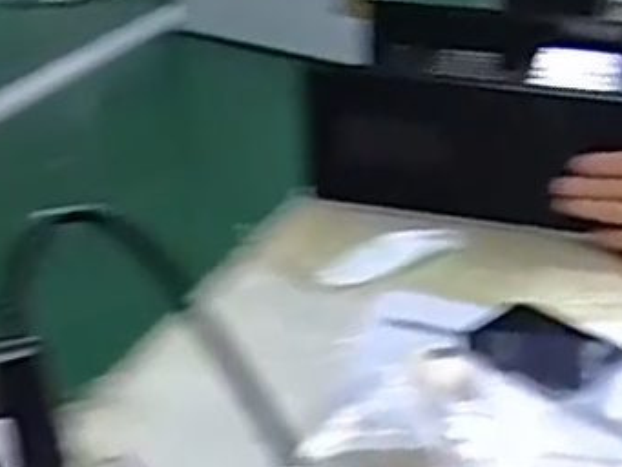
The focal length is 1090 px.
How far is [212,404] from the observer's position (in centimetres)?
75.1

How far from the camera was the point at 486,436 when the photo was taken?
67.0 centimetres

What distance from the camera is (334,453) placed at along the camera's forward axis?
0.679 metres

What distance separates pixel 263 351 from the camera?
79.6cm

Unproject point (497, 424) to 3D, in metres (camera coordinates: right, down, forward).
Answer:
(0.118, 0.120, 0.682)

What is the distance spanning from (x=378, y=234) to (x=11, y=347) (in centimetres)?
61.2

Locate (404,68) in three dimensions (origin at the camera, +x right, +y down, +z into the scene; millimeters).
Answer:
(98, -172, 1128)

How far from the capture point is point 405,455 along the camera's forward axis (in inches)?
26.31

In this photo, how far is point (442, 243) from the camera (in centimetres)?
93.2

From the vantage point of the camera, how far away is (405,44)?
113.4cm

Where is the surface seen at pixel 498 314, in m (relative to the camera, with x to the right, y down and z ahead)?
(0.145, 0.063, 0.832)

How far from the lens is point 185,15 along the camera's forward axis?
1437 millimetres

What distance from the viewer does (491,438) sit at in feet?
2.189

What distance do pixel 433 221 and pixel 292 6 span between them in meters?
0.492

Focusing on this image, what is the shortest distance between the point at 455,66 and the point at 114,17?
799 mm
